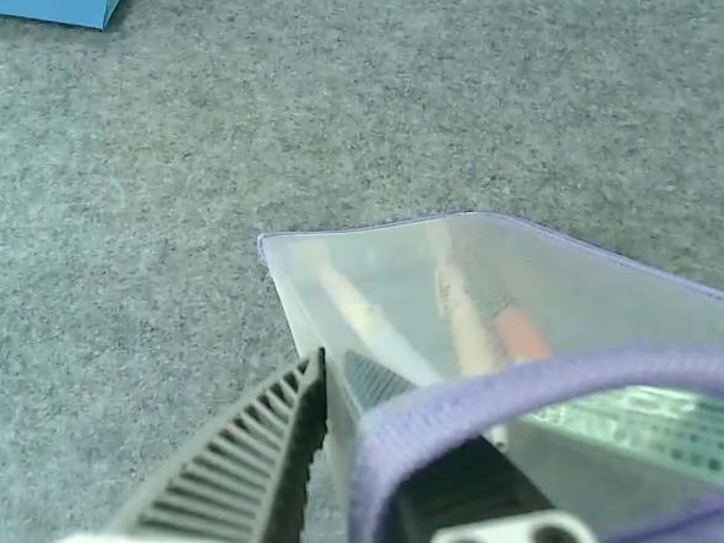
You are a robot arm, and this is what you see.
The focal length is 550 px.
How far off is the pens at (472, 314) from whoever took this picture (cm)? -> It's roughly 25.6cm from the lens.
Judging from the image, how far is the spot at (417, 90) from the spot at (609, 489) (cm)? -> That's roughly 23.5cm.
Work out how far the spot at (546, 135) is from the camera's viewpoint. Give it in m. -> Roughly 0.317m.
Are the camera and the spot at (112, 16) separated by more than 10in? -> Yes.
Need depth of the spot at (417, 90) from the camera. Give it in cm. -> It's about 33.2cm away.
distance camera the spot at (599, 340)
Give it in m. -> The spot at (599, 340) sits about 0.250m away.
